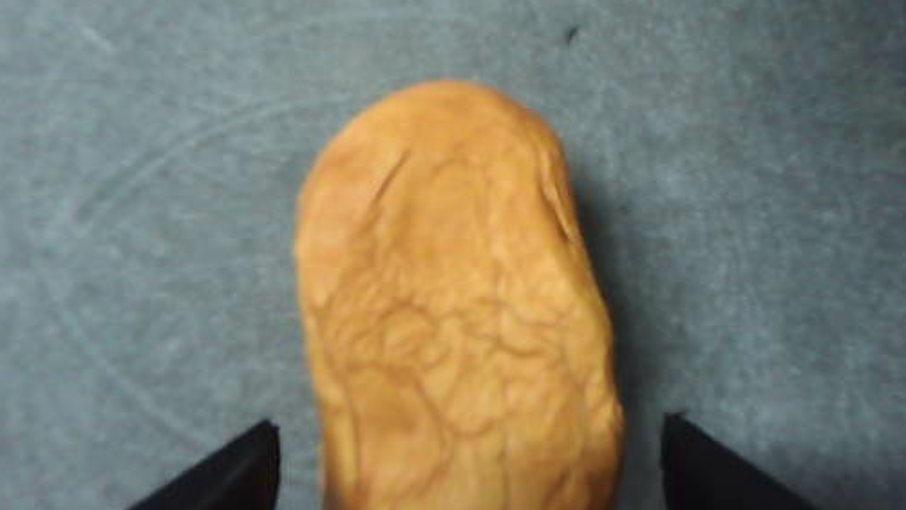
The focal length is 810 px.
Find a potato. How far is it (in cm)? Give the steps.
Location: (456, 315)
Edge pixels: (314, 385), (610, 358)
Apparent size = √((610 - 314)² + (385 - 358)²) = 297 px
True size ≈ 4.3 cm
Depth = focal length × true size / apparent size = 810 × 4.3 / 297 = 11.7 cm
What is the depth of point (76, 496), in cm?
15.5
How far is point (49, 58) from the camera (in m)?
0.171
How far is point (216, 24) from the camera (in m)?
0.173
